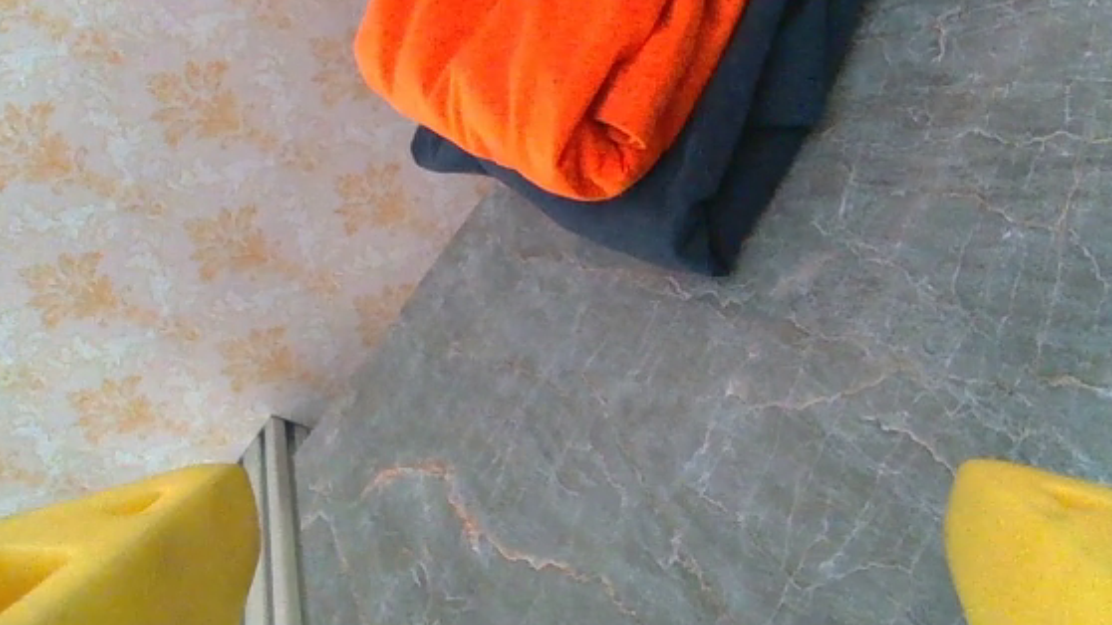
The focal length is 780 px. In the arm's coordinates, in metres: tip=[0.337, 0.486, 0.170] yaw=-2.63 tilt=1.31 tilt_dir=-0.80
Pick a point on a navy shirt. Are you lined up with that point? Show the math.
Navy shirt: pixel (790, 74)
Where the gripper would land, going straight down: below the image
Gap right in the image ≈ -0.010 m
Gap up in the image ≈ 0.201 m
Image right, in the arm's axes = (cos(yaw), sin(yaw)) = (cos(-2.63), sin(-2.63)) = (-0.872, -0.490)
Image up, in the arm's axes = (-sin(yaw), cos(yaw)) = (0.490, -0.872)
Move = gap right × image right + gap up × image up = -0.010 × (-0.872, -0.490) + 0.201 × (0.490, -0.872) = (0.107, -0.170) m
Target = tip + move = (0.337, 0.486) + (0.107, -0.170) = (0.444, 0.316) m
Distance to move = √(0.107² + (-0.170)²) = 0.201 m
Lined up (within 0.02 m)? 0.201 ≥ 0.02, so no
